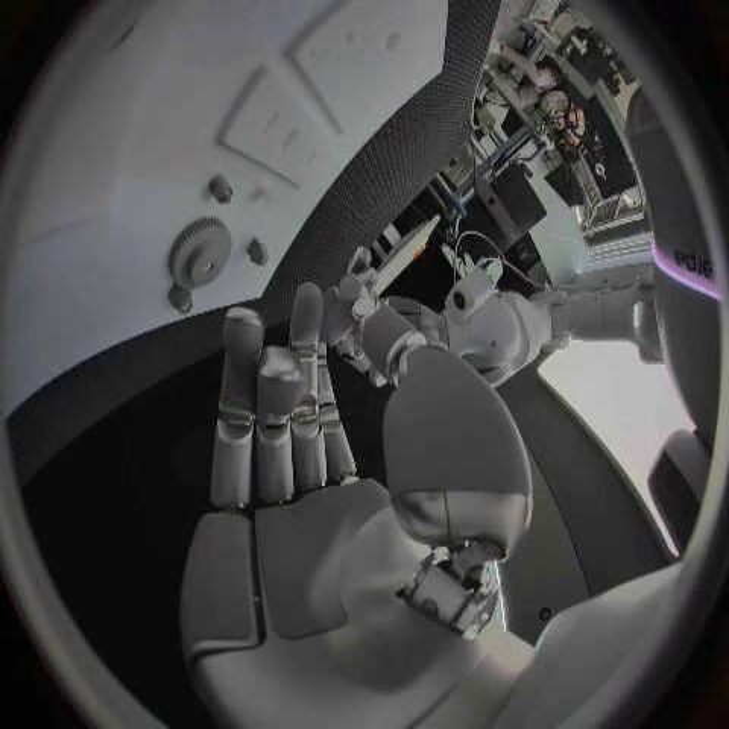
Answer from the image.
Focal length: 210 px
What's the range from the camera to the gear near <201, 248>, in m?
0.128 meters

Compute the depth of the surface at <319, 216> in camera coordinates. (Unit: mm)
277 millimeters

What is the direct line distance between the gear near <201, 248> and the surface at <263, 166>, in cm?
7.7 centimeters

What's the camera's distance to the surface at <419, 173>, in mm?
405 millimeters

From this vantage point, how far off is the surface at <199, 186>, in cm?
9.8 centimeters

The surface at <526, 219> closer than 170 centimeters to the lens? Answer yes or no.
Yes

